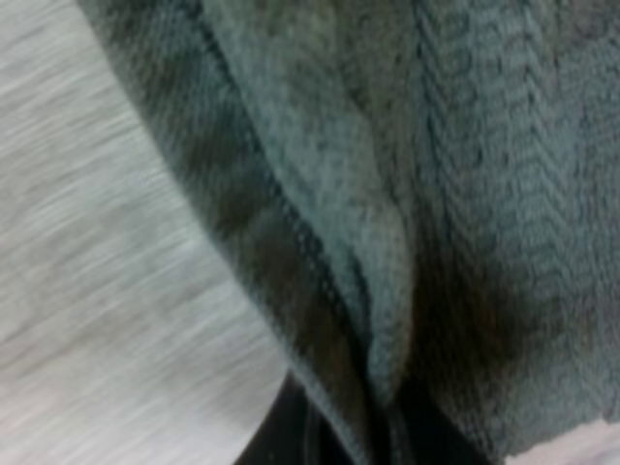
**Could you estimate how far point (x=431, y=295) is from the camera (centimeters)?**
Approx. 14.1 centimeters.

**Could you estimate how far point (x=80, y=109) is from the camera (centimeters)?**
Approx. 12.1 centimeters.

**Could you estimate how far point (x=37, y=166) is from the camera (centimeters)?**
Approx. 12.4 centimeters.

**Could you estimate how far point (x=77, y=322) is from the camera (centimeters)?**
Approx. 13.5 centimeters.

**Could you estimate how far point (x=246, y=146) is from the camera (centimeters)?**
Approx. 12.2 centimeters.

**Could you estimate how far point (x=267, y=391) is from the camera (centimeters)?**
Approx. 14.7 centimeters.

